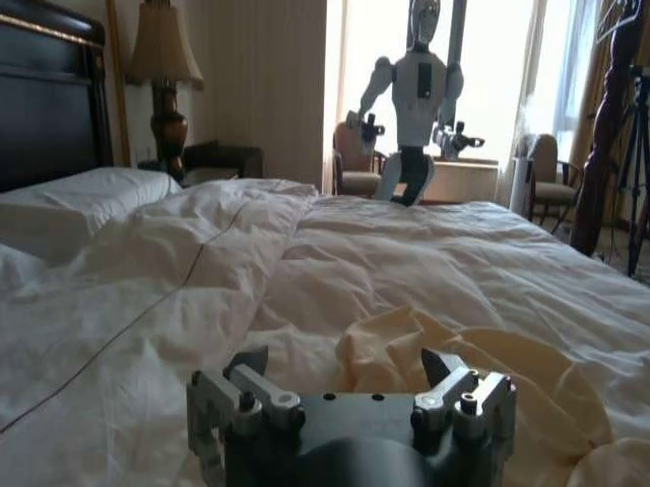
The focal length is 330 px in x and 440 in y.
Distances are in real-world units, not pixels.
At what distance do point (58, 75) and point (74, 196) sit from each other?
1.981 ft

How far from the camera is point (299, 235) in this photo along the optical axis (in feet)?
3.740

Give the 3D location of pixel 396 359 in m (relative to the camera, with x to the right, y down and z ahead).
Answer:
(0.102, 0.128, 0.503)

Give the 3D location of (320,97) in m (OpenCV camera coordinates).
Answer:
(-0.096, -1.162, 3.409)

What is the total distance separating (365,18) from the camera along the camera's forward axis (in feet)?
13.996

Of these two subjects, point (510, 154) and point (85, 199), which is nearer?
point (85, 199)

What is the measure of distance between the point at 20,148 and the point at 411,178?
5.980 ft

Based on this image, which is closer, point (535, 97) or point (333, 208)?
point (333, 208)

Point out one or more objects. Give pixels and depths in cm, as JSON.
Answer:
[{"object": "table lamp", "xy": [168, 76], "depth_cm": 187.1}]

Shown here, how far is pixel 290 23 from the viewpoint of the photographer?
3294 millimetres

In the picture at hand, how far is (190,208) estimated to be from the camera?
1.061 meters

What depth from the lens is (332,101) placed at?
12.304 feet

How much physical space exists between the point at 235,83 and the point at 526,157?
2971mm

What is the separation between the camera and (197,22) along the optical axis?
2939 millimetres

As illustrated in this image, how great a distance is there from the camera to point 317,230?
1.205 meters

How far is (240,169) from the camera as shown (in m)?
2.602

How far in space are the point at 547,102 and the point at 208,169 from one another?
14.333 feet

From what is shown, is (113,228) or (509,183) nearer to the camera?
(113,228)
